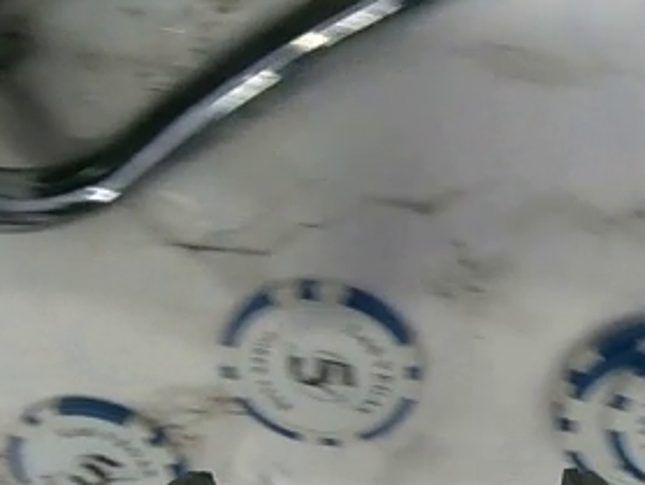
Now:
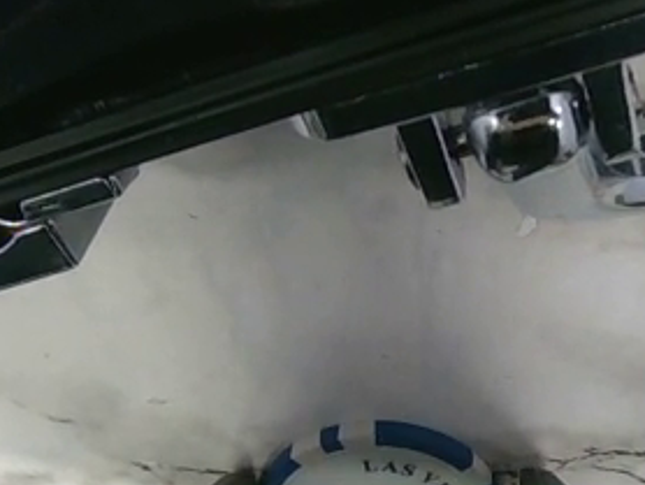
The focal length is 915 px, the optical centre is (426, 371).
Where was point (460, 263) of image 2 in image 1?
[46, 275]
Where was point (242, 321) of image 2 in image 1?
out of view
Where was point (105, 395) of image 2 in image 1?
out of view
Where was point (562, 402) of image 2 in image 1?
[173, 364]
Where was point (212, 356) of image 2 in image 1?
out of view
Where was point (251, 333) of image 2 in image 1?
out of view
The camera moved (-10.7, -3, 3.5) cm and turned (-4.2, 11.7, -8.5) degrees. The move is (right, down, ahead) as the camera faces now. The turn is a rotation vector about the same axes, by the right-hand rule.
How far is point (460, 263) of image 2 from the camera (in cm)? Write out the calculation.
Match in image 1: (46, 275)
Lens distortion: small
Without the rotation = (46, 275) rotated by (4.2, -11.7, 8.5) degrees = (-177, 114)
Parallax in x = -177 - 460 = -637 px
Pixels from centre = -177 - 426 = -603 px
Depth = (focal length * move right - pixels from centre * move ahead) / parallax = (915 * (-10.7) - (-603) * 3.5) / (-637) = (-9790.5 - (-2110.5)) / (-637) = -7680 / (-637) = 12.1 cm
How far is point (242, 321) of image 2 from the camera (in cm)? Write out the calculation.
Match in image 1: out of view, so can't triangulate
Depth: about 12.7 cm
